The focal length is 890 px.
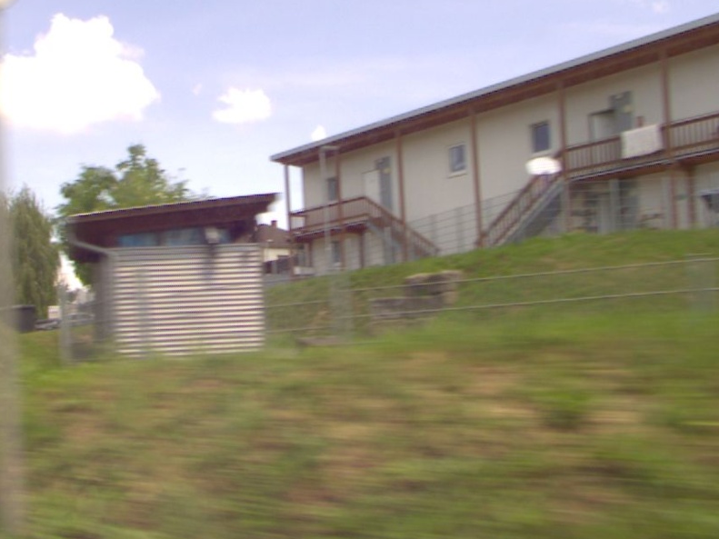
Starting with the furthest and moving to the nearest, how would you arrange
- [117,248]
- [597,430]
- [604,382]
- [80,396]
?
1. [117,248]
2. [80,396]
3. [604,382]
4. [597,430]

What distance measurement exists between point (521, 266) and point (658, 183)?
44.4 ft

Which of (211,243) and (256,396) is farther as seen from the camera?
(211,243)

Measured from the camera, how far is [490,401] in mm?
4114

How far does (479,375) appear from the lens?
4313mm

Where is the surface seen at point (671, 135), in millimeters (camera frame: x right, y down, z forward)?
(9492, -3945, 30248)

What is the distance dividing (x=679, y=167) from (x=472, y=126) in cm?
788

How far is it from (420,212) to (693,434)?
35.3m

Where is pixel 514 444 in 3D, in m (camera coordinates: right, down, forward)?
(0.62, 0.70, 3.82)

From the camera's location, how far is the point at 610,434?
3.75 m

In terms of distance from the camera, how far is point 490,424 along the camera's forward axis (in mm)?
3955

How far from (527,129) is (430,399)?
3229 cm

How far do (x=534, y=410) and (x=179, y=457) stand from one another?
5.68ft

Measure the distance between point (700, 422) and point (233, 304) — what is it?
9.81 metres

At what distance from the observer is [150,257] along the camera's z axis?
12.7 m

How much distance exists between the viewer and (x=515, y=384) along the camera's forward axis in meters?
4.18

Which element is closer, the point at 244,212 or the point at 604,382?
the point at 604,382

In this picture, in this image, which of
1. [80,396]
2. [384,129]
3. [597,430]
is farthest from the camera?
[384,129]

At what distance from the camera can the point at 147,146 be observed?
1473 inches

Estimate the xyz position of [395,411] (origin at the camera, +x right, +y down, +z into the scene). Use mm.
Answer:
(155, 630, 4177)

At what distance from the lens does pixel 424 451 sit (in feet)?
12.8

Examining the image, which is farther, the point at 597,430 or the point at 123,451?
the point at 123,451

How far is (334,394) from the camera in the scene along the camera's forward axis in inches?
174
